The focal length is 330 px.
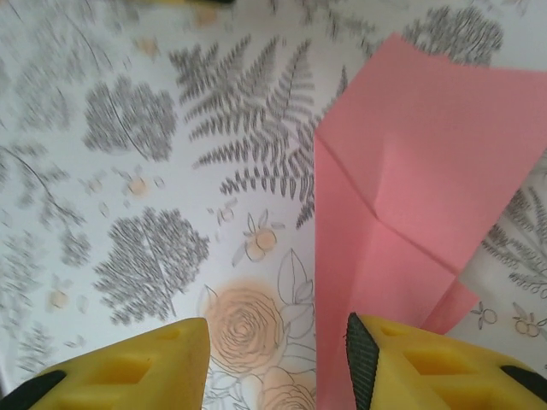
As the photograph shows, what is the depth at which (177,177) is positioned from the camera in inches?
7.34

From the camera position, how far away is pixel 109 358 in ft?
0.223

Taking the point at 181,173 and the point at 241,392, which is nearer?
the point at 241,392

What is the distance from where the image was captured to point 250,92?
0.642ft

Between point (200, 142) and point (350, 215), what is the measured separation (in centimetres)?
9.4

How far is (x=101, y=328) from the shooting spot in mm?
168

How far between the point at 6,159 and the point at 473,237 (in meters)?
0.268

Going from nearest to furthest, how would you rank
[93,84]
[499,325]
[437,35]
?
1. [499,325]
2. [437,35]
3. [93,84]

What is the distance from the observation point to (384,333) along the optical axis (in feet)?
0.258

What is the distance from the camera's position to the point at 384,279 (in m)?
0.150

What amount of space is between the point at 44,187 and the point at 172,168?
3.21 inches

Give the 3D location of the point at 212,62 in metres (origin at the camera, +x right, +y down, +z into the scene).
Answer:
(-0.040, -0.088, 0.206)

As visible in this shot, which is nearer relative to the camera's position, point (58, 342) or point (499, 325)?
point (499, 325)

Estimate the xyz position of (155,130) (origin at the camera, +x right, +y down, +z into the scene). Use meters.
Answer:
(-0.071, -0.044, 0.198)

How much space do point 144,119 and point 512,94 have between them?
0.198 metres

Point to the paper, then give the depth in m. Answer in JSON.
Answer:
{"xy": [410, 197], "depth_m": 0.156}

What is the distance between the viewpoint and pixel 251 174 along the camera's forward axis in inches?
7.09

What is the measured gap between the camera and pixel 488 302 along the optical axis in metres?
0.145
